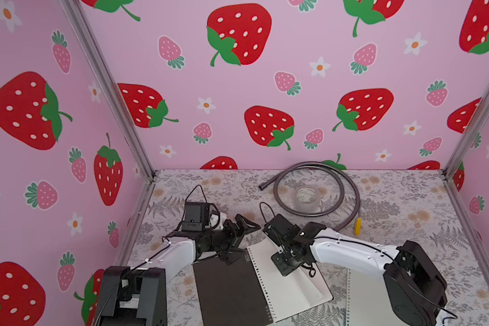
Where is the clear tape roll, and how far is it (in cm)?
(306, 197), 115.7 cm
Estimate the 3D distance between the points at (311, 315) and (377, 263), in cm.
40.3
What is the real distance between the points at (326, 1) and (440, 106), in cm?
52.3
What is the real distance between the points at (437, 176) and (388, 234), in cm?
37.0
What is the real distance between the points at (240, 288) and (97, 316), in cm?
49.1
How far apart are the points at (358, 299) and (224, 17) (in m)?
0.868
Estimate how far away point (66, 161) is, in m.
0.817
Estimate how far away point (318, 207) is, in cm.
113.1
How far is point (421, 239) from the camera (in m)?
1.044
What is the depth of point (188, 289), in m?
0.936
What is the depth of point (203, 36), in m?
0.896
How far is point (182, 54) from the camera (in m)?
0.927
